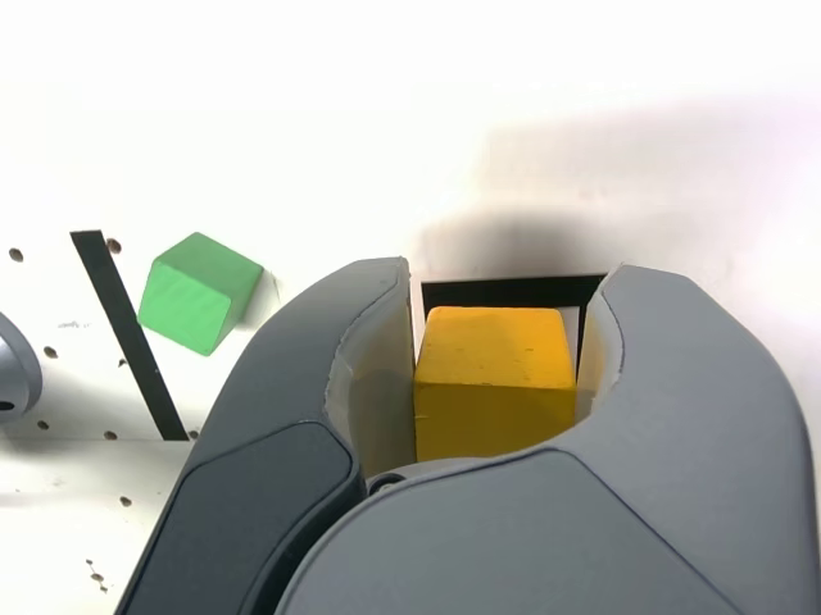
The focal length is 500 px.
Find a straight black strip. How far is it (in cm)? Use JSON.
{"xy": [90, 242], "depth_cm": 27.5}
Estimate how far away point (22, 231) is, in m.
0.277
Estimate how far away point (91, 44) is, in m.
0.226
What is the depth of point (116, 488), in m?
0.372
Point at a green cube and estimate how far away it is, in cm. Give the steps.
Pixel: (200, 285)
Endpoints: (173, 339), (220, 245)
Size in the image = √((220 − 173)² + (339 − 245)²) = 105 px
Physical size ≈ 5.3 cm
Depth = focal length × physical size / size in the image = 500 × 5.3 / 105 = 25.2 cm
